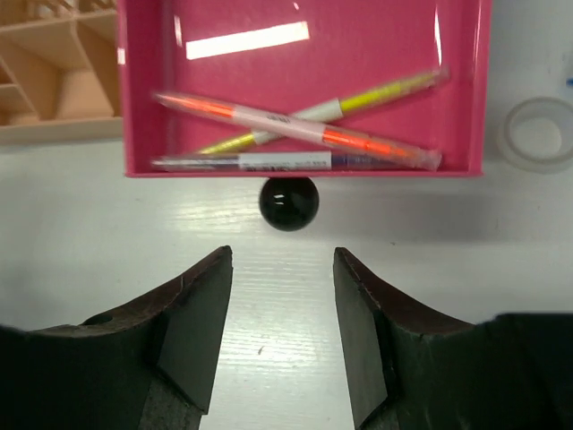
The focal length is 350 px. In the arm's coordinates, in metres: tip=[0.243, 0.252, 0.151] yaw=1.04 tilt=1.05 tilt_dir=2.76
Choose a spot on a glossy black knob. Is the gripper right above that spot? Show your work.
Glossy black knob: pixel (289, 199)
Where the gripper would land: (332, 262)
Error right in the image ≈ -0.001 m
Error up in the image ≈ 0.029 m
Image right, in the arm's axes = (cos(yaw), sin(yaw)) = (cos(1.04), sin(1.04)) = (0.506, 0.862)
Image up, in the arm's axes = (-sin(yaw), cos(yaw)) = (-0.862, 0.506)
Move = error right · image right + error up · image up = -0.001 · (0.506, 0.862) + 0.029 · (-0.862, 0.506) = (-0.026, 0.014) m
Goal = tip + move = (0.243, 0.252) + (-0.026, 0.014) = (0.217, 0.266) m
Distance to move = √((-0.026)² + 0.014²) = 0.030 m
Lined up (within 0.02 m)? 0.030 ≥ 0.02, so no
